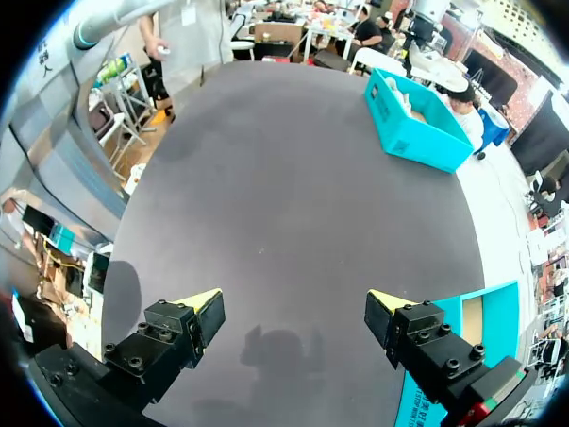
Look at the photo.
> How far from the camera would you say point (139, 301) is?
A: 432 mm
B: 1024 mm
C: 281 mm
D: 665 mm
C
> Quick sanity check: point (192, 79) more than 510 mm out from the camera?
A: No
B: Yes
B
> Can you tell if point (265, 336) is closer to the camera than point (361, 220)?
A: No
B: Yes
B
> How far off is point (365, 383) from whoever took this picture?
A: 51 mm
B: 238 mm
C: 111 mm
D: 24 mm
B
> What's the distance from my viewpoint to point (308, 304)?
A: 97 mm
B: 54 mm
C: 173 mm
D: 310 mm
D
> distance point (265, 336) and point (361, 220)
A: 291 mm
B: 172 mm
A
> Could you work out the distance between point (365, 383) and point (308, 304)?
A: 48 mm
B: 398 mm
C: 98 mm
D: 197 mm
D
